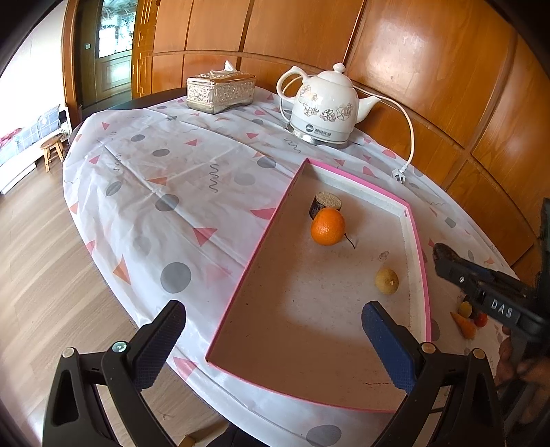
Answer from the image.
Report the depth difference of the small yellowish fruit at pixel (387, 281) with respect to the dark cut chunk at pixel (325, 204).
Approximately -4.1 cm.
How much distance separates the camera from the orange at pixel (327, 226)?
Approximately 20.8 cm.
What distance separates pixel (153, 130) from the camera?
Approximately 35.9 cm.
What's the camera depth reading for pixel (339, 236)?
Approximately 21.3 cm.
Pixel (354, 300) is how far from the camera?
Approximately 19.6 cm.
